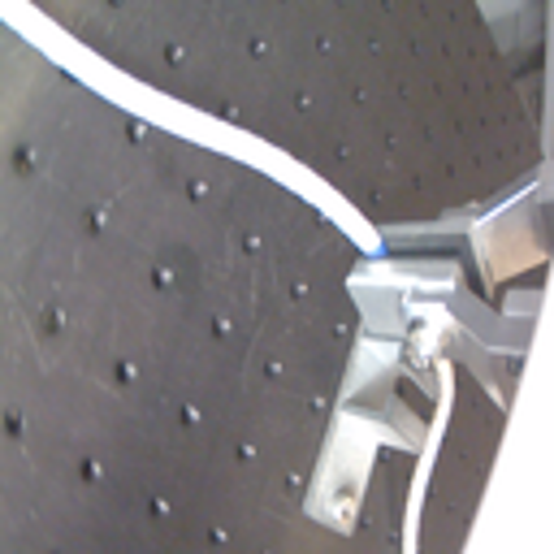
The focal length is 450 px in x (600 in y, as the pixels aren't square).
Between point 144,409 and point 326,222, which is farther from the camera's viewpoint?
point 326,222

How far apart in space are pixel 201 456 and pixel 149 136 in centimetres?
7.9

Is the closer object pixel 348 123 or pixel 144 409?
pixel 144 409

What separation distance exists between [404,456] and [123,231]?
0.16 metres

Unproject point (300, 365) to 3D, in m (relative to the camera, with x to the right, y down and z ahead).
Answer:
(0.011, 0.026, 0.171)

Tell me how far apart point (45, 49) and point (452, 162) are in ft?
0.69

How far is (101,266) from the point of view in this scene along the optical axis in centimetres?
12.6

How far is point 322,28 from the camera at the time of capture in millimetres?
181

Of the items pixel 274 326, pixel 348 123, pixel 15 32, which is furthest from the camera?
pixel 348 123

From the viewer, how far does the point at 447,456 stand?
0.24m

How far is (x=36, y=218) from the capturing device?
11.4cm

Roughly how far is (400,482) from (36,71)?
20.1cm

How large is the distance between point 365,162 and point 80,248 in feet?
0.41

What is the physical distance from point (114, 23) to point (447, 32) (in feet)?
0.65

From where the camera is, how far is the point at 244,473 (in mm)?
155

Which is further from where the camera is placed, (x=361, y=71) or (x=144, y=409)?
(x=361, y=71)

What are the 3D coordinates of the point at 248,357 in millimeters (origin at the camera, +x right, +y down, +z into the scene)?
(-8, 21, 157)

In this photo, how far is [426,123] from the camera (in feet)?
0.74

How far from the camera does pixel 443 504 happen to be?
0.23 metres

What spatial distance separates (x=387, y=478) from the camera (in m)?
0.20

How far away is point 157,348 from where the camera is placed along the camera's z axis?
5.38 inches

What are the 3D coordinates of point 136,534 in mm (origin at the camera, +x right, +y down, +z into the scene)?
(-43, 61, 130)

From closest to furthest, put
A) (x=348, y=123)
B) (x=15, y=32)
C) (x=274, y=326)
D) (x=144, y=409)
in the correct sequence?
(x=15, y=32)
(x=144, y=409)
(x=274, y=326)
(x=348, y=123)
